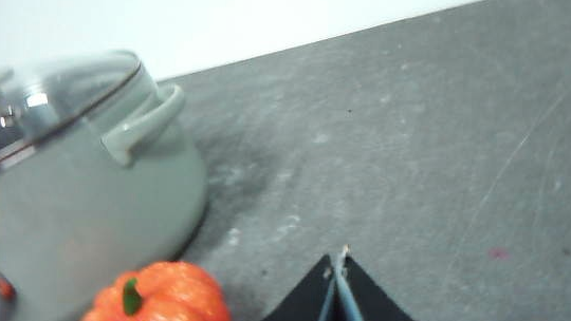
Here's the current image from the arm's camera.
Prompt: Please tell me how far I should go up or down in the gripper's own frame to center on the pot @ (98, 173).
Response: Down: 3.8 centimetres.

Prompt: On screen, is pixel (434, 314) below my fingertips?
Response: Yes.

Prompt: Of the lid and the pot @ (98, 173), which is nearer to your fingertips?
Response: The pot.

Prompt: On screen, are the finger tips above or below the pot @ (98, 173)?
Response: Below.

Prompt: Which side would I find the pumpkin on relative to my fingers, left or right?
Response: Left.

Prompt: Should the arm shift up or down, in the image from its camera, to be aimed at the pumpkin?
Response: Down.

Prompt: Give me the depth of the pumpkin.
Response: 25.9 centimetres.

